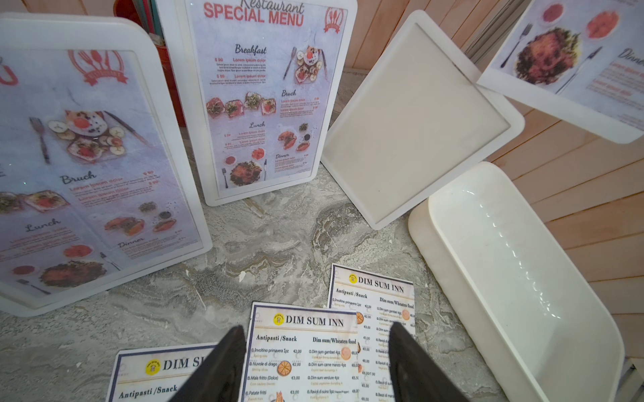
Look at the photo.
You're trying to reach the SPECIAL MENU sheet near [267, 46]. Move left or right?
Left

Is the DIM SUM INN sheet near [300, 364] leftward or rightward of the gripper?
Left

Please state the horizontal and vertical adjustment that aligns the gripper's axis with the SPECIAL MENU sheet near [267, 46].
Left by 43 millimeters and up by 115 millimeters

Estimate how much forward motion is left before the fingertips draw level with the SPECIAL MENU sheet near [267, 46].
174 millimeters

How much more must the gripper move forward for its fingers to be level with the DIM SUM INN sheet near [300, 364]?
94 millimeters

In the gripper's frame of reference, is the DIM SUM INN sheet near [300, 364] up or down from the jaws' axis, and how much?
Down by 187 millimeters

